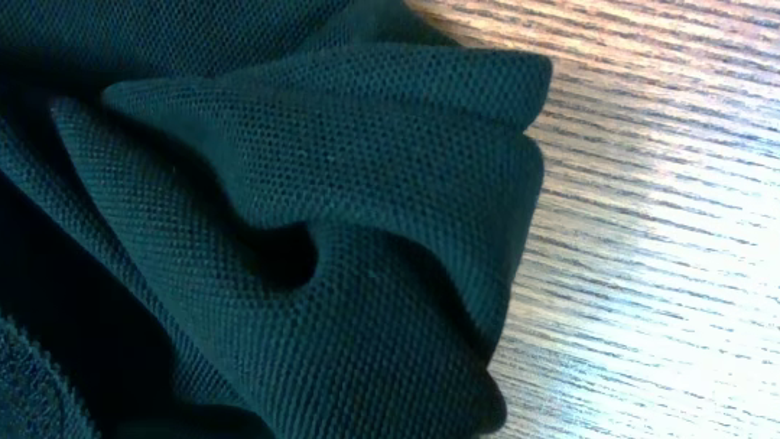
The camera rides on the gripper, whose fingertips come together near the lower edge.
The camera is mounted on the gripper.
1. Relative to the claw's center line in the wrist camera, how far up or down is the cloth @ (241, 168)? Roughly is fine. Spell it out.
Up: five centimetres
